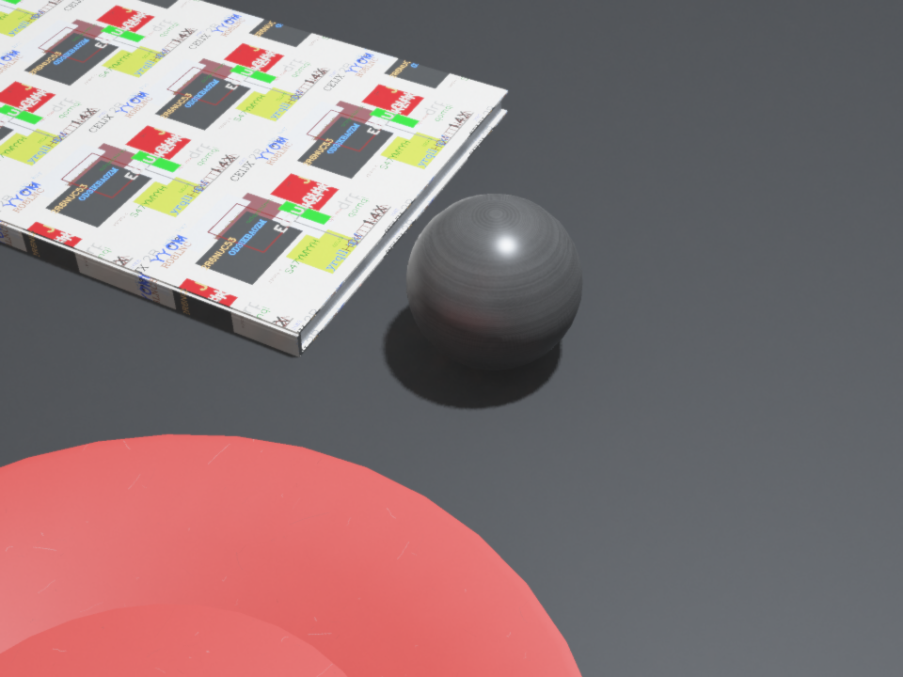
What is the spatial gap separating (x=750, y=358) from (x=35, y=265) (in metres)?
0.253

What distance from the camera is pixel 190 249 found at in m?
0.478

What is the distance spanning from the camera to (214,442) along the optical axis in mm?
404

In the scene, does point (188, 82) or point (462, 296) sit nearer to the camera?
point (462, 296)

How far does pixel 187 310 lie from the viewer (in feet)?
1.539

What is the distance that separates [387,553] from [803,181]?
0.240 m

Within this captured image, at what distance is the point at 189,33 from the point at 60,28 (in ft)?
0.183

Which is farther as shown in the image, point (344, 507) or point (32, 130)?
point (32, 130)

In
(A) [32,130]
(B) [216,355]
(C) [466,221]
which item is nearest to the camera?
(C) [466,221]

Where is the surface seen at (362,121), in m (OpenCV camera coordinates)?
(-0.035, -0.085, 0.532)

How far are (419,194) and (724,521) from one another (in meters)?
0.171

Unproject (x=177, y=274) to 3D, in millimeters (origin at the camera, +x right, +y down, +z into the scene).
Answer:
(-94, -22, 469)

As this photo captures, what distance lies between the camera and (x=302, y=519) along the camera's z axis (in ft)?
1.279

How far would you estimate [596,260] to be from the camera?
489mm

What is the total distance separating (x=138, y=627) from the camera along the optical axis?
1.231ft

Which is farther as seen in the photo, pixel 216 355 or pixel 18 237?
pixel 18 237

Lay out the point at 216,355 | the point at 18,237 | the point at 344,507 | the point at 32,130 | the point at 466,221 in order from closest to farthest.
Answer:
the point at 344,507
the point at 466,221
the point at 216,355
the point at 18,237
the point at 32,130

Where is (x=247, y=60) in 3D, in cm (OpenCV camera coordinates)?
(-8.4, -11.5, 56.3)

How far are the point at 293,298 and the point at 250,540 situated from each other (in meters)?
0.101

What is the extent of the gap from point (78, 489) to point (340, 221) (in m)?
0.144

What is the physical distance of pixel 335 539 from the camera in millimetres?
385

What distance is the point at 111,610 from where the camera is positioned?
37.9 cm

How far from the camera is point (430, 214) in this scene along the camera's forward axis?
1.668 ft
